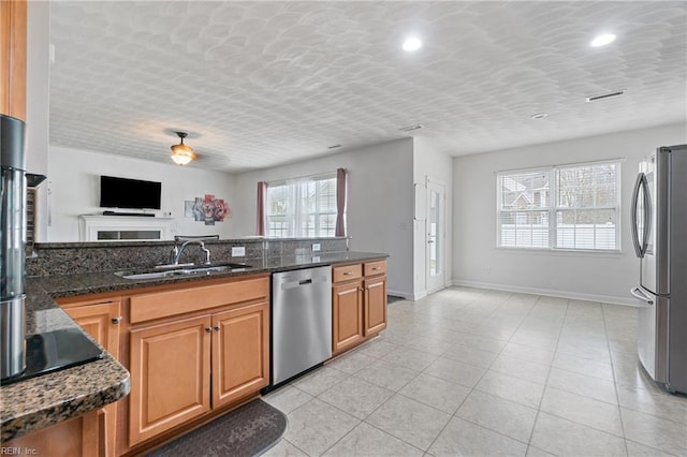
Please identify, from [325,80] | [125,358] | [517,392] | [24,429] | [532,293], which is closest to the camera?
[24,429]

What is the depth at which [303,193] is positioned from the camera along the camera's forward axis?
673 cm

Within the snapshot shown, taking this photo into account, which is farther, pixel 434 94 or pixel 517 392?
pixel 434 94

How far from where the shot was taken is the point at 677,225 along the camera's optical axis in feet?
7.05

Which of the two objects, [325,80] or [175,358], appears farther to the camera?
[325,80]

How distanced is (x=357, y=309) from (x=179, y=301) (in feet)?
5.43

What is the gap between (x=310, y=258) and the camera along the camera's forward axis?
2.86 meters

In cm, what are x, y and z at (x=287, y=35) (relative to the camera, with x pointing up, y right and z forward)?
(147, -43, 233)

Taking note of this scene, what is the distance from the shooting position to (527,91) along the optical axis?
3275 millimetres

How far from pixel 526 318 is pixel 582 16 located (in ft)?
10.7

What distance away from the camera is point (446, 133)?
15.6ft

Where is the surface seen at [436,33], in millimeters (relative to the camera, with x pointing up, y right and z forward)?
(1473, 702, 2309)

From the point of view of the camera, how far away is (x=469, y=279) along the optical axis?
603 centimetres

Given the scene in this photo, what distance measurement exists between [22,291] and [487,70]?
3.39m

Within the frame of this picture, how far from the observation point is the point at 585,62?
8.86ft

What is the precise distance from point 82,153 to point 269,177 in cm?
353

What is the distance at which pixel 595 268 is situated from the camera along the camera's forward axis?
4.77 m

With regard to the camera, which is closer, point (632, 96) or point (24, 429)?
point (24, 429)

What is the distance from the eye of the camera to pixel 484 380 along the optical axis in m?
2.35

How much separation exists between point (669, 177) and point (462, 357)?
2.06 m

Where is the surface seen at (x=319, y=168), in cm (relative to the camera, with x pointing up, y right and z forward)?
(123, -50, 630)

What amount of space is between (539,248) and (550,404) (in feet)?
12.9

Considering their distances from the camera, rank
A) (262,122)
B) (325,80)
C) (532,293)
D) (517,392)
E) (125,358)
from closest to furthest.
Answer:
(125,358)
(517,392)
(325,80)
(262,122)
(532,293)
